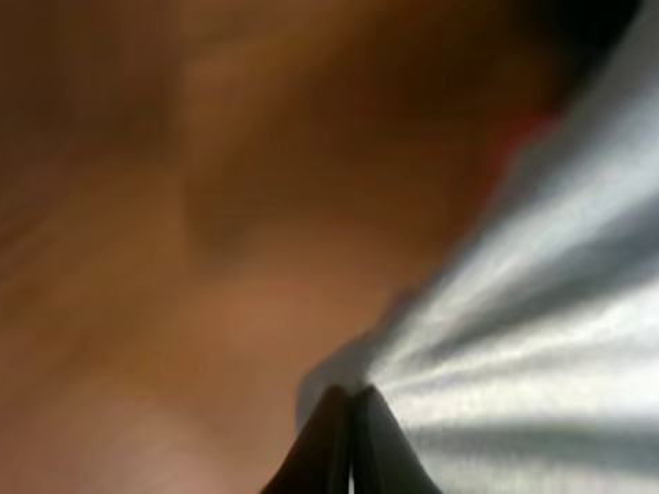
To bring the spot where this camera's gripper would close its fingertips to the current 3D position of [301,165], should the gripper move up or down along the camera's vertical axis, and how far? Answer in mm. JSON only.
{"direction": "up", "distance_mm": 67}

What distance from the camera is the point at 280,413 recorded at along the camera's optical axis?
0.23m

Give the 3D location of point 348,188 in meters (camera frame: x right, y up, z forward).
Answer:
(0.008, 0.023, 0.178)

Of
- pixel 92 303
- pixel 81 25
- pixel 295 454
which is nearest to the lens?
pixel 295 454

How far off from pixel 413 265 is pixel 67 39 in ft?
0.53

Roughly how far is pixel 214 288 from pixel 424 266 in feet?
0.31

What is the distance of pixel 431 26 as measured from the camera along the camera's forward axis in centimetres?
15.0

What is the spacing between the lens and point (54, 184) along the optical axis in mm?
200

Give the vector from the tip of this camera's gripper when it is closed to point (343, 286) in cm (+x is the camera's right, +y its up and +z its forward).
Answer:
(0.2, 1.7, 10.1)

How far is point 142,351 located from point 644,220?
0.23 m

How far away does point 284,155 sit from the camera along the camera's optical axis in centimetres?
17.7

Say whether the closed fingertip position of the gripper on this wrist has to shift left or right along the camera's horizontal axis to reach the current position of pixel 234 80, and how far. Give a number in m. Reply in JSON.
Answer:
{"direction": "left", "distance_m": 0.040}

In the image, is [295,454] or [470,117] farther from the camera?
[470,117]

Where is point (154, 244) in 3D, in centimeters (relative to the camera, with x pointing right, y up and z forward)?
(-7.8, 0.1, 20.3)

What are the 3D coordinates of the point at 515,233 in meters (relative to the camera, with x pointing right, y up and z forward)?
(0.067, 0.005, 0.157)

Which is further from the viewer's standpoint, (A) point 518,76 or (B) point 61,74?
(B) point 61,74

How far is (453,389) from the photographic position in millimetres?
186

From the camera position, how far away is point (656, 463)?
18.0 centimetres

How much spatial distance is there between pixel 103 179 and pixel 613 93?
0.644 feet

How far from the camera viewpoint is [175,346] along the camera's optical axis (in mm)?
225

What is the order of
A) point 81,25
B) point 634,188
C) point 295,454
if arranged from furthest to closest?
point 81,25 > point 634,188 > point 295,454

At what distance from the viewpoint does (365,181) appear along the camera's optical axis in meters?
0.17

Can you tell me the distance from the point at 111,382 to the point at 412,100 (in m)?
0.21

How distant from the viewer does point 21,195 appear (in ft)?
0.67

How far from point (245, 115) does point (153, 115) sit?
0.04 metres

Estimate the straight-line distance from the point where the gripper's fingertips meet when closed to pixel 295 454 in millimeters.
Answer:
32

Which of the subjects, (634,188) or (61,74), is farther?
(61,74)
